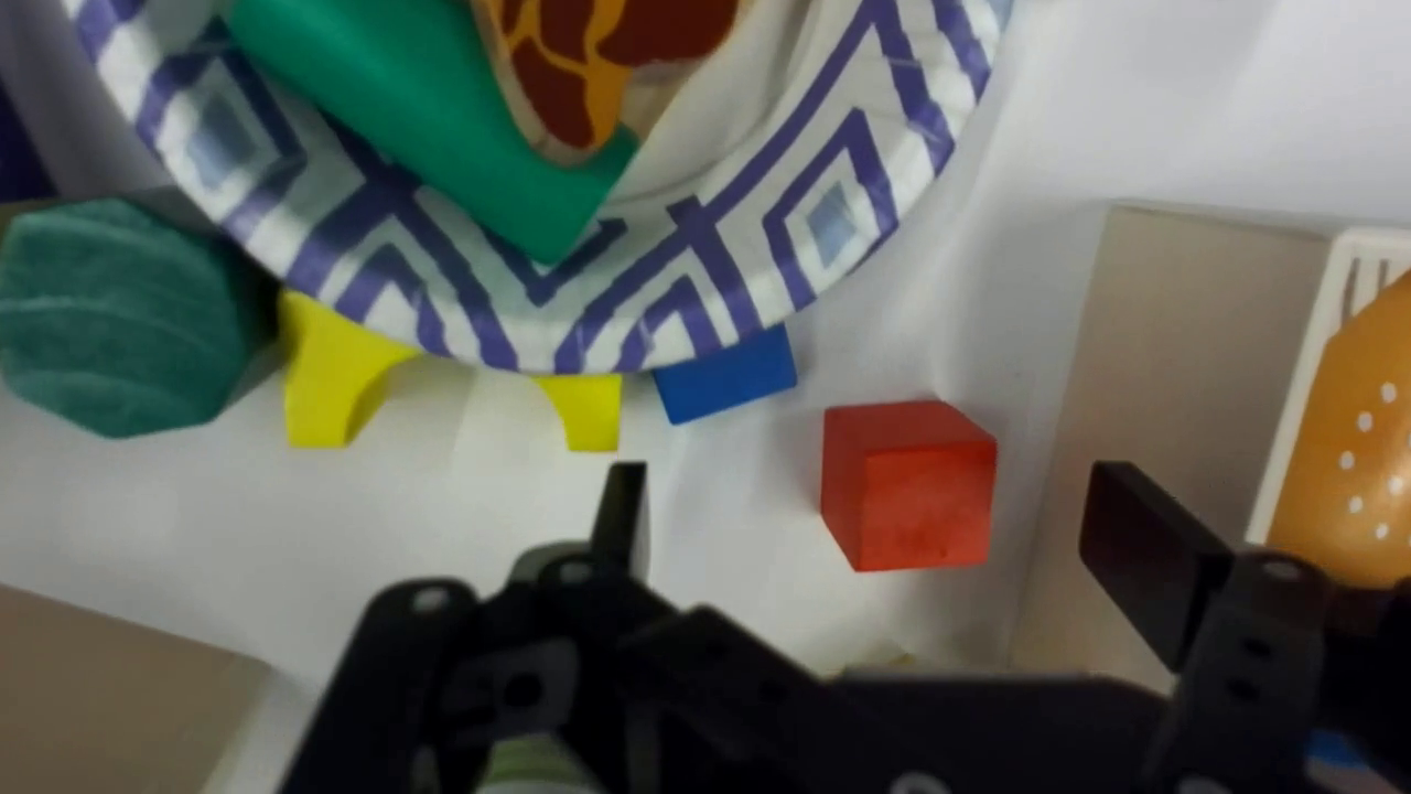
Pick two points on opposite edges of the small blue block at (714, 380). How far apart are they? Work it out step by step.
Actual span ~ 3.0 cm
Opposite edges: (661, 398), (791, 354)
Span in the image = sqrt((791 - 661)**2 + (398 - 354)**2) = 137 px
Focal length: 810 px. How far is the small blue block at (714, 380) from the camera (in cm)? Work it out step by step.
Distance from the camera = focal length * actual span / span in the image = 810 * 3.0 / 137 = 17.7 cm
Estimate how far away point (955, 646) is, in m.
0.224
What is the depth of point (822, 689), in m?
0.086
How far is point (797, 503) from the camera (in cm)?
20.3
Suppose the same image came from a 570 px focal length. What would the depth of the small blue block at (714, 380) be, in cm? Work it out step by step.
Distance from the camera = focal length * actual span / span in the image = 570 * 3.0 / 137 = 12.5 cm
